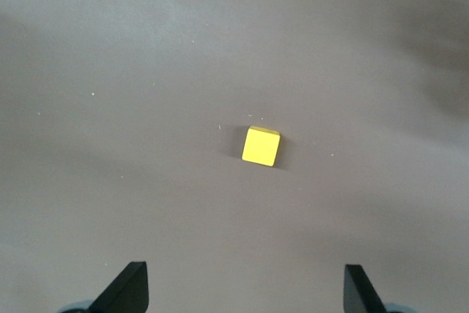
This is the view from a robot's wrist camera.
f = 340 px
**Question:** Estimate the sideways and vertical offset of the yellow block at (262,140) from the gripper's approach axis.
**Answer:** Shift 0.1 centimeters right and 3.4 centimeters up.

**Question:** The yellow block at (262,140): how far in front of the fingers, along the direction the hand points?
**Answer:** 35.3 centimeters from the fingertips.

